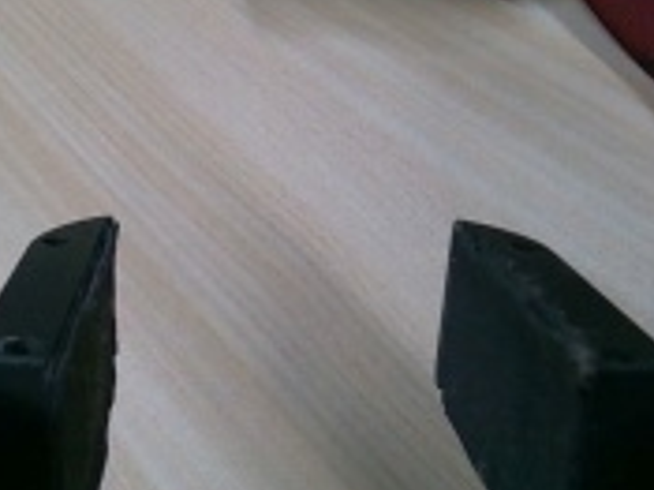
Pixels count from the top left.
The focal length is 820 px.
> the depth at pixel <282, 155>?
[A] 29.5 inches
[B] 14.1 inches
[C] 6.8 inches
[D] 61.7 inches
C
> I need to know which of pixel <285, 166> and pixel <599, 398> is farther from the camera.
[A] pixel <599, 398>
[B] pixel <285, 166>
B
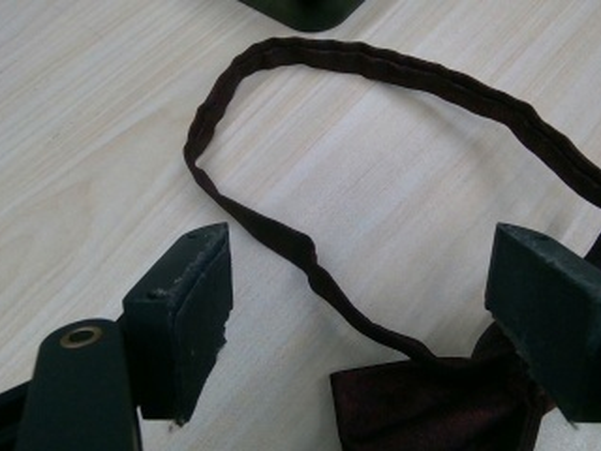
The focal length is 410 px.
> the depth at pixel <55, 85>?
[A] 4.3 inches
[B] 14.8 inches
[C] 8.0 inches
C
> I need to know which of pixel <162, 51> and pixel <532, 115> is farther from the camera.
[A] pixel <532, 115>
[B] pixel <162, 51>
B
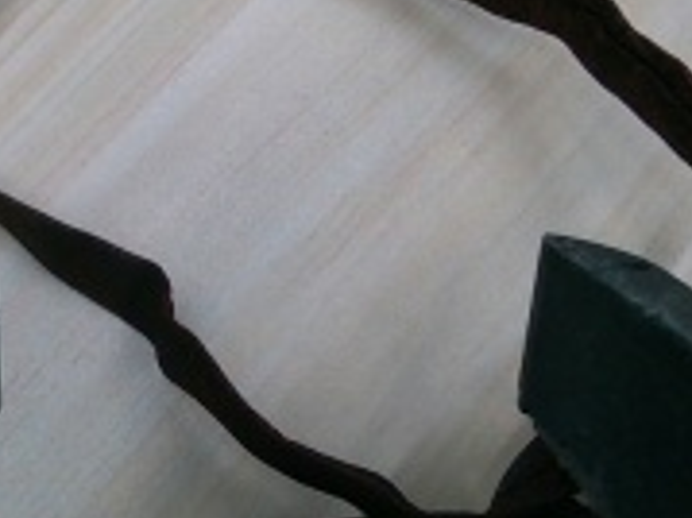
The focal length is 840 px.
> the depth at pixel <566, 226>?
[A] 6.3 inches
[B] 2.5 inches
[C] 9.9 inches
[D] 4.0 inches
A
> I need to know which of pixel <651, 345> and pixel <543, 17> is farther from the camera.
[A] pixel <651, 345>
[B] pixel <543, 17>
B
